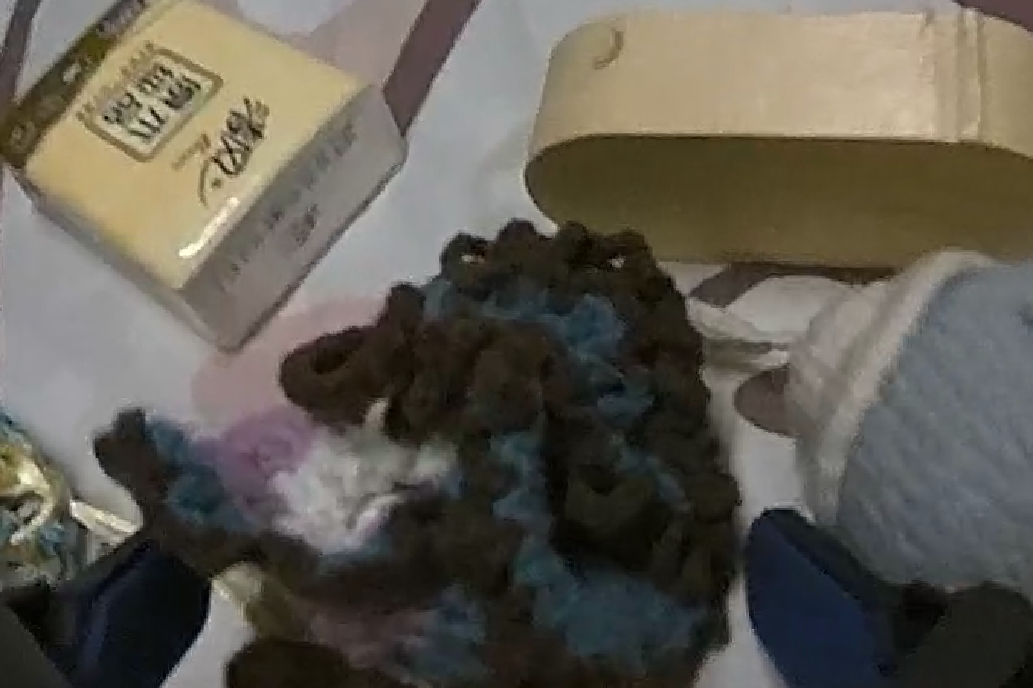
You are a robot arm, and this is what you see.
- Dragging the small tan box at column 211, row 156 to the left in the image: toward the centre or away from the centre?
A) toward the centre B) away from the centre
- B)
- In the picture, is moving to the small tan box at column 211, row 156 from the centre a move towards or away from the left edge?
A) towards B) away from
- A)
